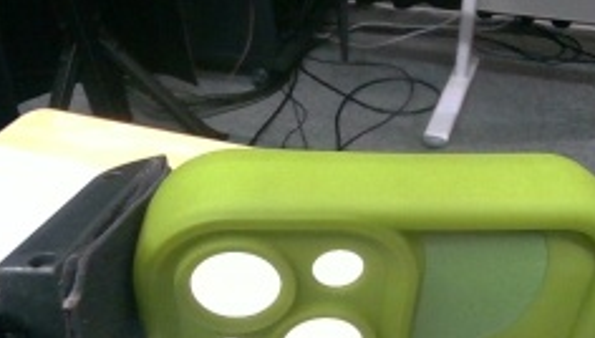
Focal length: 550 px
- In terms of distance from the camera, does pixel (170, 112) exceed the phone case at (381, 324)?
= Yes.
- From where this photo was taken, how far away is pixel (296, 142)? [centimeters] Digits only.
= 162.1
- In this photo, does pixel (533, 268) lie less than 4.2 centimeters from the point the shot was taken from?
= No.
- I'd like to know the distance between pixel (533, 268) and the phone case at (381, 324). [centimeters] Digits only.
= 2.3
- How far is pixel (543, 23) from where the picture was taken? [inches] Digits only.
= 79.7
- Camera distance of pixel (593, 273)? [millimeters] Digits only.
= 78
